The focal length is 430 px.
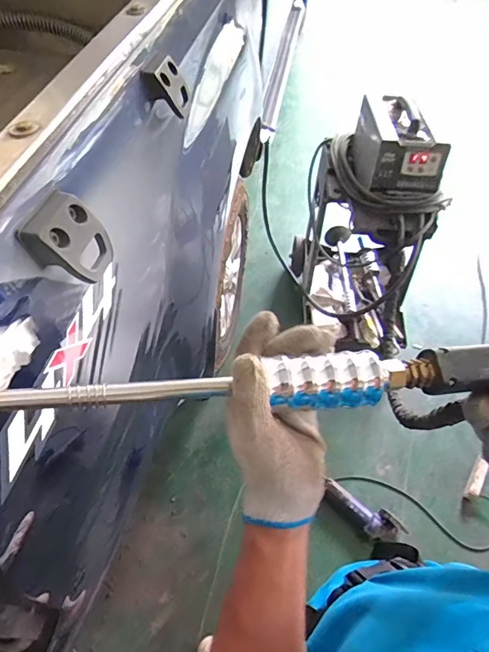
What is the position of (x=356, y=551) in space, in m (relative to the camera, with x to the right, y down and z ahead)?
(0.344, 0.694, 1.319)

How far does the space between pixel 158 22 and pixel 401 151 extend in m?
0.82

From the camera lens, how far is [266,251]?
6.789 feet

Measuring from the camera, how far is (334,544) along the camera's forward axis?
1334 mm

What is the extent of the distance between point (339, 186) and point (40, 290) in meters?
1.16

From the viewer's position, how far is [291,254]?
79.65 inches

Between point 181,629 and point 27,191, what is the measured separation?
1275 mm

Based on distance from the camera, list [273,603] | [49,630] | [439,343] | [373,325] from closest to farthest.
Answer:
[273,603] < [49,630] < [373,325] < [439,343]

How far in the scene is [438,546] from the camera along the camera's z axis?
133.3 cm

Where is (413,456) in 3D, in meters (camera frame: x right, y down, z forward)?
(0.593, 0.458, 1.507)

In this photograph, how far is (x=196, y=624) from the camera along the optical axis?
47.96 inches

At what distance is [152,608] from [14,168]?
127.2 centimetres

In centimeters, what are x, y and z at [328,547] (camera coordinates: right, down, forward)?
(26.1, 68.6, 132.7)

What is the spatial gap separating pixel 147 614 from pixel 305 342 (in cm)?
123.1

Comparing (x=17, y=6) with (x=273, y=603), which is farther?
(x=17, y=6)

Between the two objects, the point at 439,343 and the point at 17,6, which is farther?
the point at 439,343

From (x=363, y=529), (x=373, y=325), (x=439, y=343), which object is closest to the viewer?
(x=363, y=529)

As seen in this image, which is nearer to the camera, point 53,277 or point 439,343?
point 53,277

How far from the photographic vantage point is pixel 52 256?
1.351 feet

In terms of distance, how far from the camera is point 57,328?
0.45m

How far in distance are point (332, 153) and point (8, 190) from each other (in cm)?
124.7

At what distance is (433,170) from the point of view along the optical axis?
1.24 metres

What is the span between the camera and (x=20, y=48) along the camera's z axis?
1.58 m
